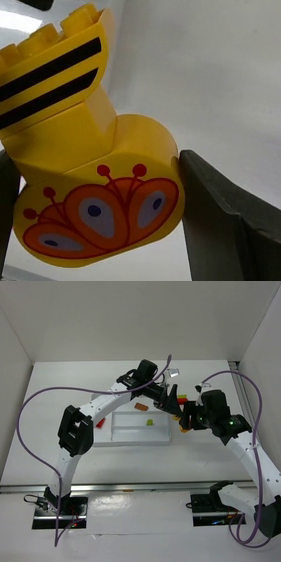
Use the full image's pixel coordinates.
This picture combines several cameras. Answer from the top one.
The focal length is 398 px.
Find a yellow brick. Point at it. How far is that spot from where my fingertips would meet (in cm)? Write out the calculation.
Where the fingertips would meet: at (98, 157), depth ~ 14.9 cm
Yellow brick: at (75, 170), depth ~ 12.9 cm
Ahead = object depth - fingertip depth = 12.9 - 14.9 = -2.0 cm
Right of the fingertips ~ -0.7 cm
Down from the fingertips ~ 0.2 cm
Total distance = sqrt(ahead**2 + right**2 + down**2) = sqrt((-2.0)**2 + (-0.7)**2 + 0.2**2) = 2.1 cm
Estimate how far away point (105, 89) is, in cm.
33.3
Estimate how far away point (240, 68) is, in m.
0.306
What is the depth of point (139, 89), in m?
0.327
